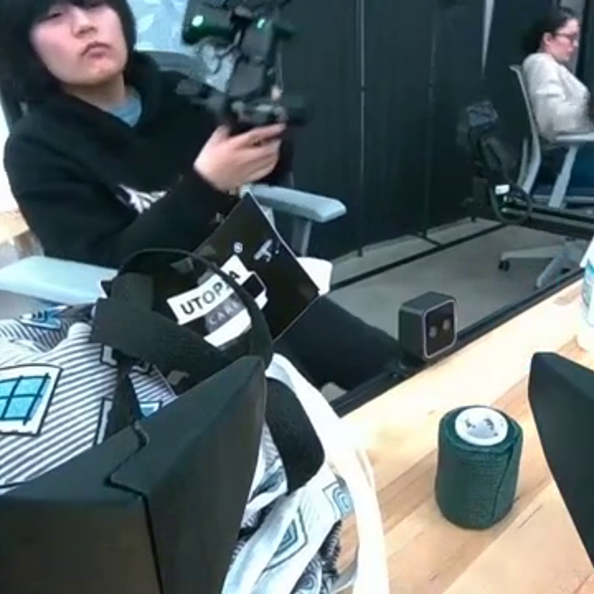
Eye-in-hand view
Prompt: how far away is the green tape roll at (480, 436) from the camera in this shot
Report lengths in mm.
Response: 287 millimetres

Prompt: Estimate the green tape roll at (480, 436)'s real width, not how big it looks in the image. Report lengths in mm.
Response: 43 millimetres

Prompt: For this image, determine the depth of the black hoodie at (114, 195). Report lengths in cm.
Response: 70.1 centimetres

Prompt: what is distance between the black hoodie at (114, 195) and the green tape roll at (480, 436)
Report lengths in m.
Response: 0.604 metres

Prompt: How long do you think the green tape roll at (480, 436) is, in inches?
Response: 2.6 inches

